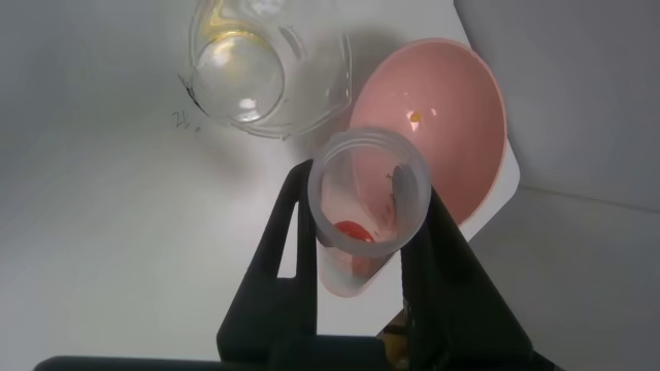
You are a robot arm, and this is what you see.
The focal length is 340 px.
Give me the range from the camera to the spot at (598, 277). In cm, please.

Roughly 37 cm.

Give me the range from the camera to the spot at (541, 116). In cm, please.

Roughly 33 cm.

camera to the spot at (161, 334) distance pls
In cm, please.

Roughly 27 cm.

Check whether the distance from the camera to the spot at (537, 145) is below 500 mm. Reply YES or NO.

YES.

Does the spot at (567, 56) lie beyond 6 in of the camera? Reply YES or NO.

YES.

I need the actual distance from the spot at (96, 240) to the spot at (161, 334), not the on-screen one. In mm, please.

Roughly 91 mm.

